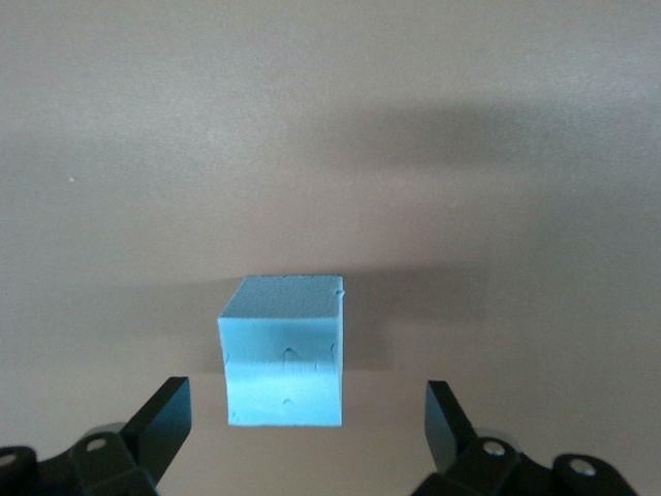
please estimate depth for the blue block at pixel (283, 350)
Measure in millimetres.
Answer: 190 millimetres.
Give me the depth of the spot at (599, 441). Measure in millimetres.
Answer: 265 millimetres.
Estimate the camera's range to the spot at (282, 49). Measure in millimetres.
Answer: 202 millimetres.
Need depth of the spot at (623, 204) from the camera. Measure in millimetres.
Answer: 219 millimetres.
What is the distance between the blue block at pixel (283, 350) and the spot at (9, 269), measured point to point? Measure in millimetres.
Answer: 186 millimetres.
